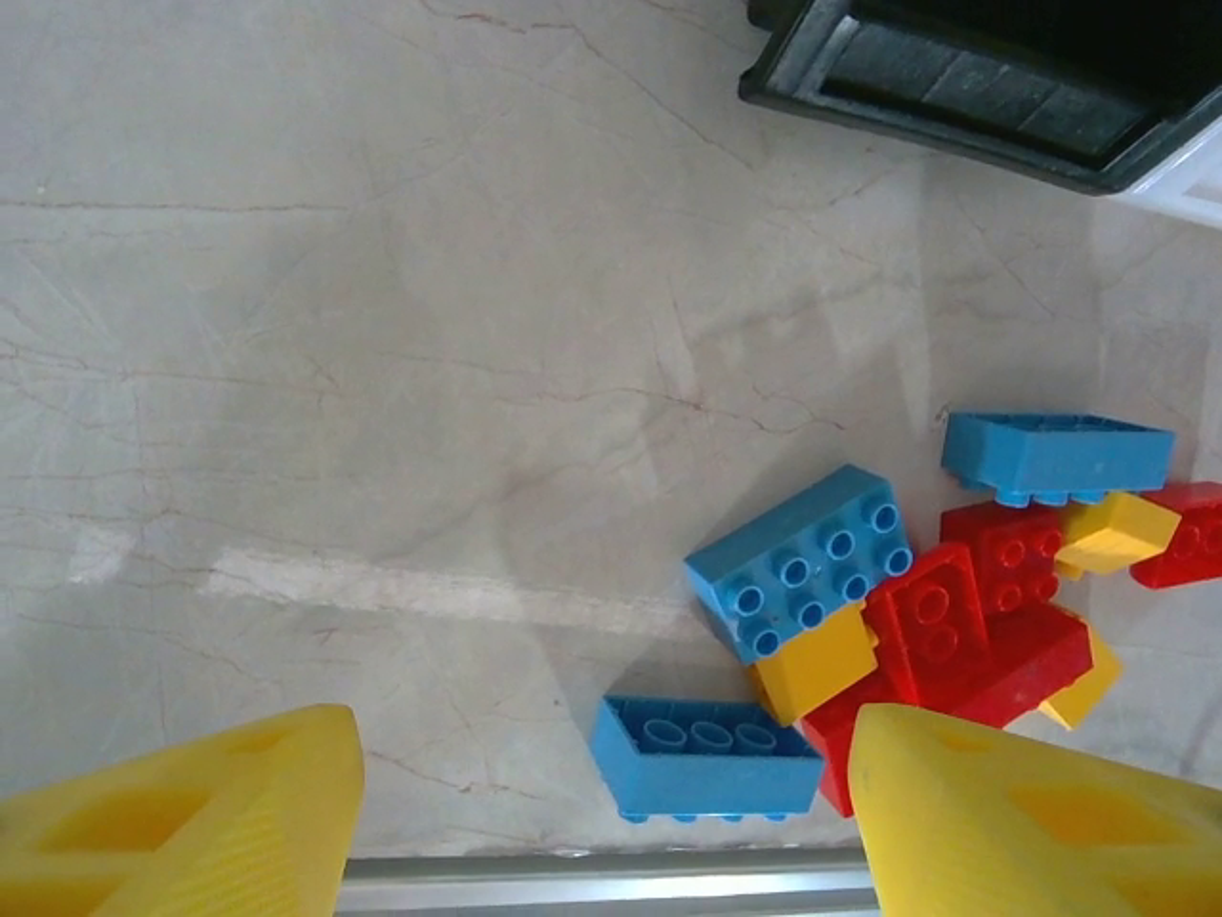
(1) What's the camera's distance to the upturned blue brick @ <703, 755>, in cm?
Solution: 21.2 centimetres.
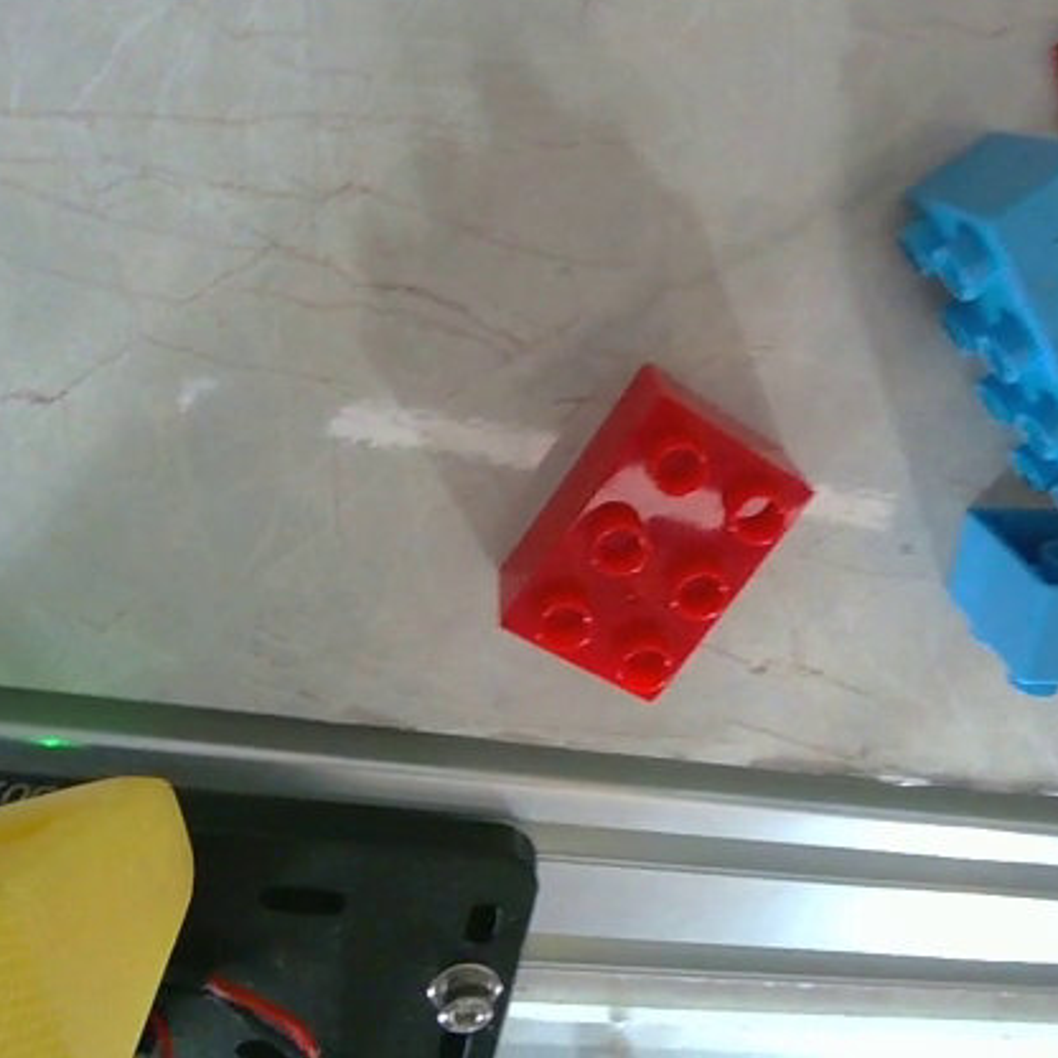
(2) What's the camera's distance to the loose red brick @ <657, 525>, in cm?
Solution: 16.2 centimetres.
